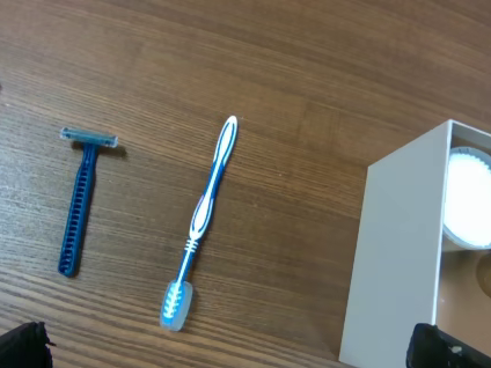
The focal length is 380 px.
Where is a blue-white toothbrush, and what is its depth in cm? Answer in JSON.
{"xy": [176, 302], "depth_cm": 27.4}
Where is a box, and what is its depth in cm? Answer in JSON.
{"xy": [412, 281], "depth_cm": 25.1}
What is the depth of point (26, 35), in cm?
31.8
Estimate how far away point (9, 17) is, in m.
0.32
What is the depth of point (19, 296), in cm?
27.1
